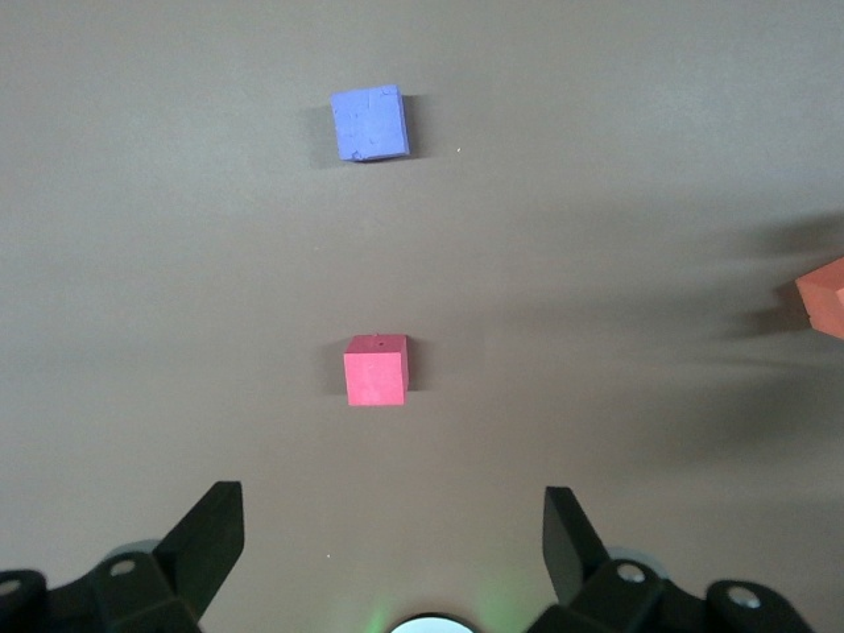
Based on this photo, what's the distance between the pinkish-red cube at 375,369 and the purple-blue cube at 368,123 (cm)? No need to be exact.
24 cm

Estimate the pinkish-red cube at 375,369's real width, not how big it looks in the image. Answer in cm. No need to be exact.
7 cm

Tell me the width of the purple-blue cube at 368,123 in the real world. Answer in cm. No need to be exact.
7 cm

